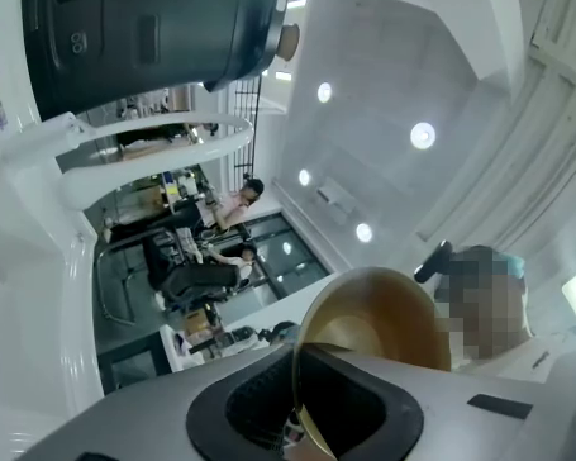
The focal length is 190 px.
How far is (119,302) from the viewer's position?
117.5 cm

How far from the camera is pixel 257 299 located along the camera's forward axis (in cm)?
448.6

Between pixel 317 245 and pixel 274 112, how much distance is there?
160.39 inches

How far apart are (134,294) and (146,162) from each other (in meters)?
2.062

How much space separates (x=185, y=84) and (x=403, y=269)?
232.4 cm

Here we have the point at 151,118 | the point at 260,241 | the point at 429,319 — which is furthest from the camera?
the point at 260,241

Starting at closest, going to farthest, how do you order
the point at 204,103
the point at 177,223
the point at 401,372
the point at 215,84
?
the point at 401,372, the point at 215,84, the point at 177,223, the point at 204,103

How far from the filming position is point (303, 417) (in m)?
0.080

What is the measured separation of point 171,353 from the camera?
0.645 m

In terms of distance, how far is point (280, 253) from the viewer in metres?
5.622

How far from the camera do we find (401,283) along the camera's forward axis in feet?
0.407

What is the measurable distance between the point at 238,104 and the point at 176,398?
5786mm

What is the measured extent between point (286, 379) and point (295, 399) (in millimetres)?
18

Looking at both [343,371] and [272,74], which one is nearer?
[343,371]

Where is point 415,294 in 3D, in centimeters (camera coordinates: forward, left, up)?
(12.3, -9.6, -4.6)

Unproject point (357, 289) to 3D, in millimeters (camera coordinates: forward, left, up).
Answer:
(126, -49, -41)

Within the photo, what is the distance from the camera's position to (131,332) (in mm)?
1145

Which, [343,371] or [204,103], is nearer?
[343,371]

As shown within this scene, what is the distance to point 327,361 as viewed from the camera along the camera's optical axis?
0.076m

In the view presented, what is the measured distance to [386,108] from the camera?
3.052m

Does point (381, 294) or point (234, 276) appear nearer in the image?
point (381, 294)

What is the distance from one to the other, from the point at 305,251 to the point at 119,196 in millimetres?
4844

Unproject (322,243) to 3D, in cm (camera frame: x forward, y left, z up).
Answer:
(555.9, -100.0, -38.3)
